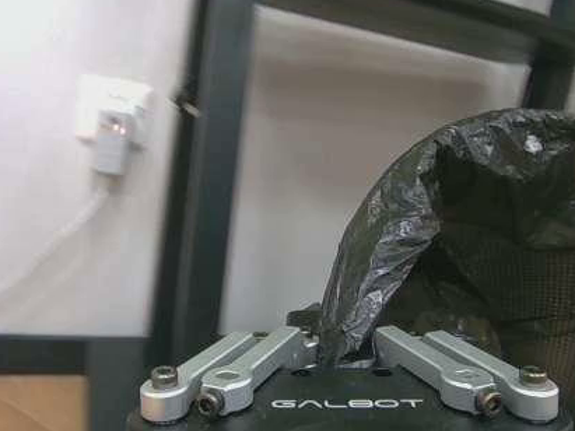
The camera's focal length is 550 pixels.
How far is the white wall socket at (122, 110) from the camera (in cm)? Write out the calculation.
Physical span ≈ 9.2 cm
Endpoints: (78, 105), (149, 114)
Apparent span = √((149 - 78)² + (114 - 105)²) = 72 px
Depth = focal length · physical span / apparent span = 550 · 9.2 / 72 = 70.3 cm
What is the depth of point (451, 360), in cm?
16.0
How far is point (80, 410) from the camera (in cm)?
72.6
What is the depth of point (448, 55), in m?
0.877
